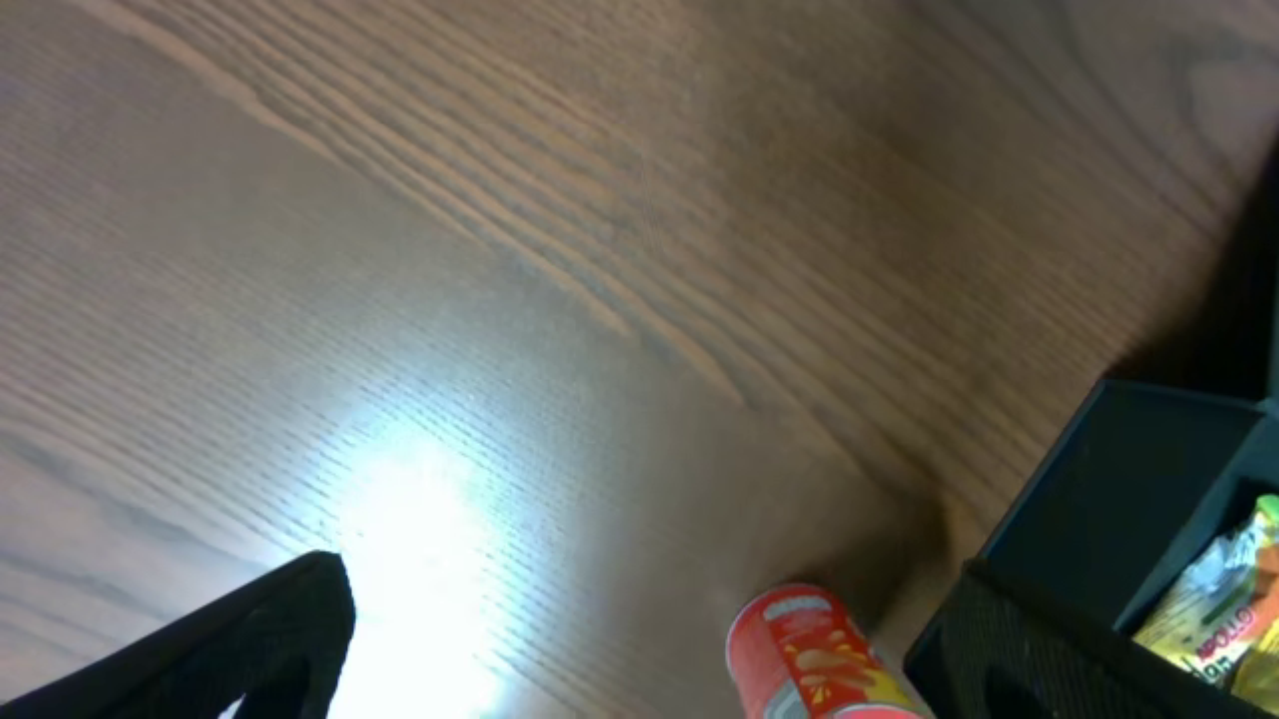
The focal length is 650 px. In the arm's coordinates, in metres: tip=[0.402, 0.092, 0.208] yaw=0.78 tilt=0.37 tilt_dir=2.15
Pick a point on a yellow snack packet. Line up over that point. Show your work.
Yellow snack packet: pixel (1214, 612)
Going straight down, the gripper lands at: (607, 389)
Offset right in the image ≈ 0.295 m
Offset up in the image ≈ -0.107 m
Image right, in the arm's axes = (cos(yaw), sin(yaw)) = (cos(0.78), sin(0.78)) = (0.711, 0.703)
Image up, in the arm's axes = (-sin(yaw), cos(yaw)) = (-0.703, 0.711)
Move = offset right × image right + offset up × image up = 0.295 × (0.711, 0.703) + (-0.107) × (-0.703, 0.711) = (0.285, 0.131) m
Goal = tip + move = (0.402, 0.092) + (0.285, 0.131) = (0.687, 0.223) m
Distance to move = √(0.285² + 0.131²) = 0.314 m
Lined up to begin with (within 0.02 m)? 0.314 ≥ 0.02, so no
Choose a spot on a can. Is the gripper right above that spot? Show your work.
Can: pixel (806, 668)
Going straight down, the gripper lands at: (607, 389)
Offset right in the image ≈ 0.078 m
Offset up in the image ≈ -0.104 m
Image right, in the arm's axes = (cos(yaw), sin(yaw)) = (cos(0.78), sin(0.78)) = (0.711, 0.703)
Image up, in the arm's axes = (-sin(yaw), cos(yaw)) = (-0.703, 0.711)
Move = offset right × image right + offset up × image up = 0.078 × (0.711, 0.703) + (-0.104) × (-0.703, 0.711) = (0.129, -0.019) m
Goal = tip + move = (0.402, 0.092) + (0.129, -0.019) = (0.531, 0.073) m
Distance to move = √(0.129² + (-0.019)²) = 0.130 m
Lined up (within 0.02 m)? 0.130 ≥ 0.02, so no
